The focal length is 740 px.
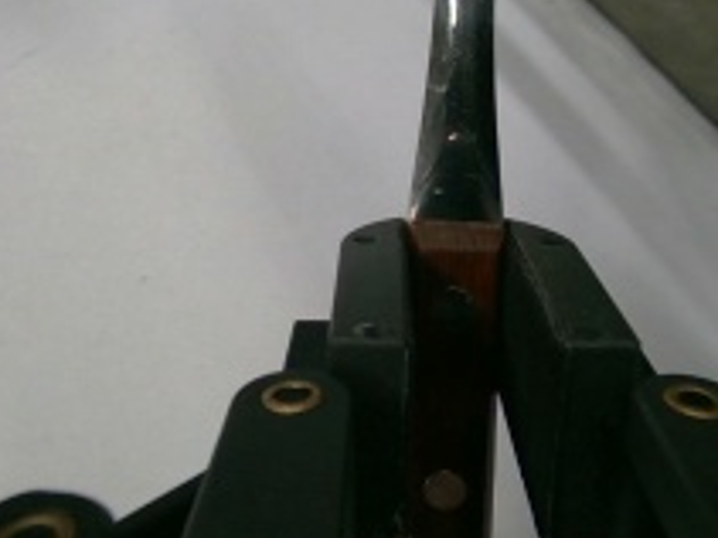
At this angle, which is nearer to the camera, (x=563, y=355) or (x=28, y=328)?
(x=563, y=355)

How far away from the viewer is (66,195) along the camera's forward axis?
7.62 inches

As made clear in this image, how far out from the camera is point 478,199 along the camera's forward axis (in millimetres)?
90

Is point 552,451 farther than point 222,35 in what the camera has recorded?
No

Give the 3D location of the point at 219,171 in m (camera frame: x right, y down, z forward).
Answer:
(-0.035, -0.025, 0.188)

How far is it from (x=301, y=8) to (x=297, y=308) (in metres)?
0.086

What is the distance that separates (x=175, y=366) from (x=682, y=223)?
0.396ft

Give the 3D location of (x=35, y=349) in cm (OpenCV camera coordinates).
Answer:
(-7.8, 1.9, 18.1)

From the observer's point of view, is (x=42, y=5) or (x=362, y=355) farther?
(x=42, y=5)

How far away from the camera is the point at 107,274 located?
184 millimetres

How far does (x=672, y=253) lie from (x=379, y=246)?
0.101 meters

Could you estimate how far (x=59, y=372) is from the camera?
17.7 cm

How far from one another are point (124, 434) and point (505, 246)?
113 millimetres

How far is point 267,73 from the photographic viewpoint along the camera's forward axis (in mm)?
196

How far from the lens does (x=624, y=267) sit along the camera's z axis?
164mm

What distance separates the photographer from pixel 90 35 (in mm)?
210

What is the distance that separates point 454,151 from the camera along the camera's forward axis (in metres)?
0.088
